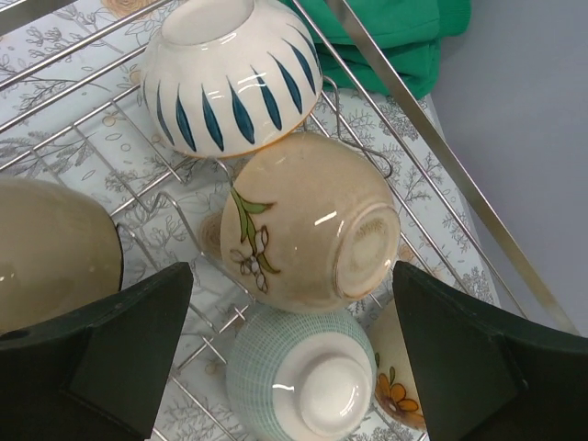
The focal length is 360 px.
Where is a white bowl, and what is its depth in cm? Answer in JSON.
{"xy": [231, 73], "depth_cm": 18.3}
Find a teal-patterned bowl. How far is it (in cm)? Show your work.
Position in the image: (300, 369)
Opposite edges: (227, 370), (374, 380)
Size in pixels = √((374 - 227)² + (380 - 370)²) = 147 px
Actual size ≈ 9.7 cm
Distance from the camera = focal length · actual size / size in pixels = 360 · 9.7 / 147 = 23.8 cm
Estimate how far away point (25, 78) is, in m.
0.249
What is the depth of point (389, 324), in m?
0.283
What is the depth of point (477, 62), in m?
0.350
